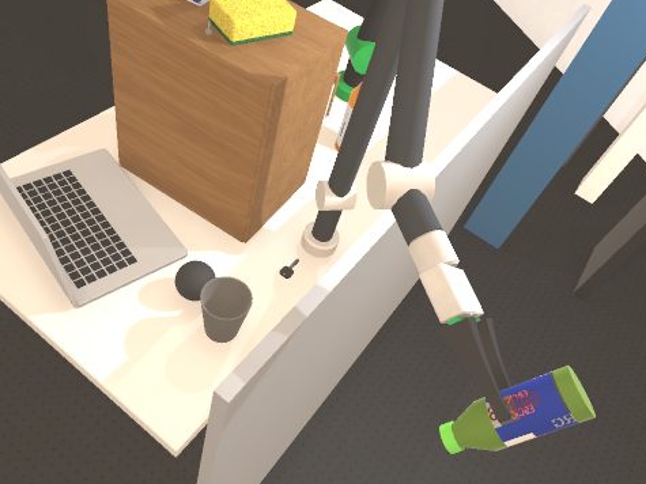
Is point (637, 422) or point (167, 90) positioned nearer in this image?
point (167, 90)

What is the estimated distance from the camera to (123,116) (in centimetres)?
102.1

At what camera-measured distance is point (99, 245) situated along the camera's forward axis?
3.220 feet

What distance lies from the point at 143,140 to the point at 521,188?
5.120 ft

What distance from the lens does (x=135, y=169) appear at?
3.636 ft

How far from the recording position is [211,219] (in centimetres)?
108.0

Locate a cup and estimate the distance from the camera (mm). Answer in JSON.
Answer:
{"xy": [225, 305], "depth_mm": 947}

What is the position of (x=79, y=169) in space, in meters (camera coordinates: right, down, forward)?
(-0.484, -0.145, 1.083)

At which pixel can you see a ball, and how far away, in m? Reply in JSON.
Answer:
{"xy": [193, 279], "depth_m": 0.920}

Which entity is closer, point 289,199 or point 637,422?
point 289,199

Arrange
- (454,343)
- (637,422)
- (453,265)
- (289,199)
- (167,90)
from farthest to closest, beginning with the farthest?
(637,422) > (289,199) > (167,90) > (453,265) > (454,343)

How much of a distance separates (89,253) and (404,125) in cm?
62.9

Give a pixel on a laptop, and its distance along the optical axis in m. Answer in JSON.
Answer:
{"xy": [85, 220], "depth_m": 1.007}

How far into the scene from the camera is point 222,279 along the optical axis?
0.90 meters

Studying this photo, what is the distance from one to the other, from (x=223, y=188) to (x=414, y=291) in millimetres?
1276

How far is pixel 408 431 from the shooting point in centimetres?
176.2

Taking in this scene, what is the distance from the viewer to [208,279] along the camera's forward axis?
933mm

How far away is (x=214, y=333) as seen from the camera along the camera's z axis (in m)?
0.90

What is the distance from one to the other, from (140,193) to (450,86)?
3.160 ft

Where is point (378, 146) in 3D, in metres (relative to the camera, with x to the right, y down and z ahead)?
(0.136, -0.235, 1.359)
